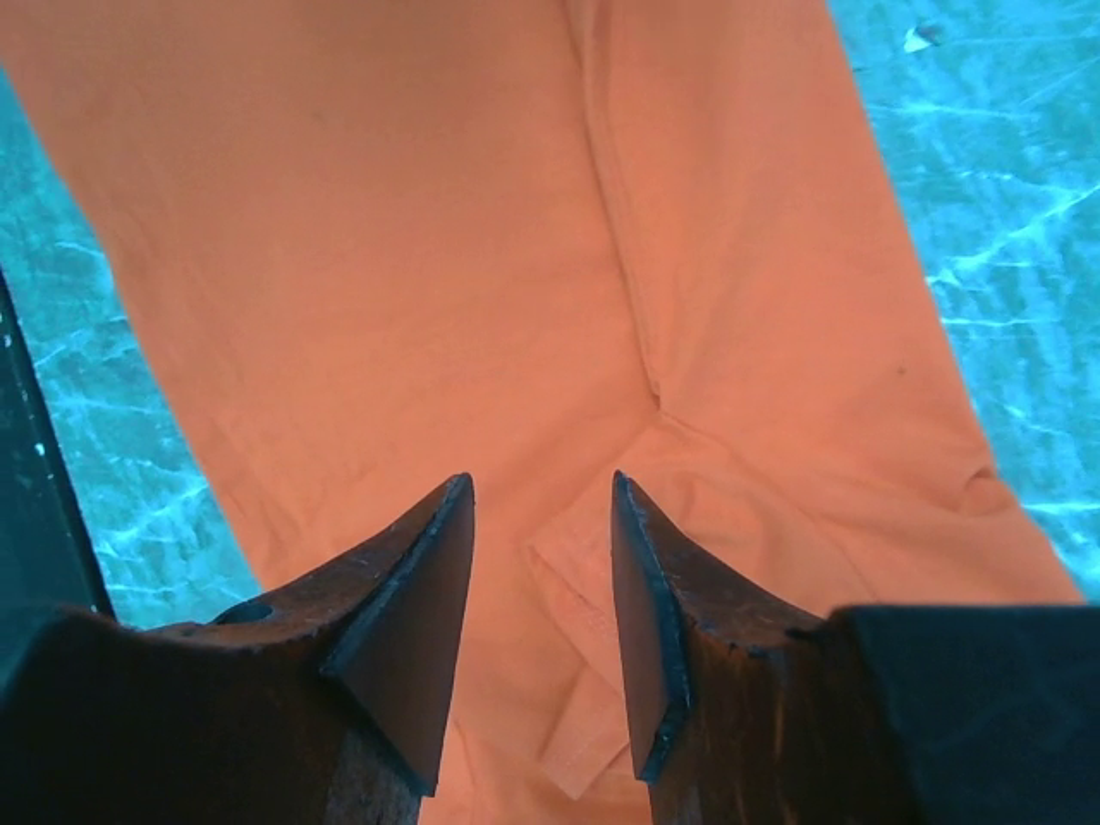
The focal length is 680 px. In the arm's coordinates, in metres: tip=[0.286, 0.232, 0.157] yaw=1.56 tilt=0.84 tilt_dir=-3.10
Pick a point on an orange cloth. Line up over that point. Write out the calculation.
Orange cloth: at (533, 244)
Spot straight below the gripper: (576, 439)
Offset right in the picture ≈ -0.018 m
Offset up in the picture ≈ 0.083 m
Picture right, in the arm's axes = (cos(yaw), sin(yaw)) = (cos(1.56), sin(1.56)) = (0.011, 1.000)
Picture up, in the arm's axes = (-sin(yaw), cos(yaw)) = (-1.000, 0.011)
Move = offset right · picture right + offset up · picture up = -0.018 · (0.011, 1.000) + 0.083 · (-1.000, 0.011) = (-0.083, -0.017) m
New position = tip + move = (0.286, 0.232) + (-0.083, -0.017) = (0.203, 0.215) m
Distance to move = √((-0.083)² + (-0.017)²) = 0.085 m
Lined up to begin with (within 0.02 m)? 0.085 ≥ 0.02, so no
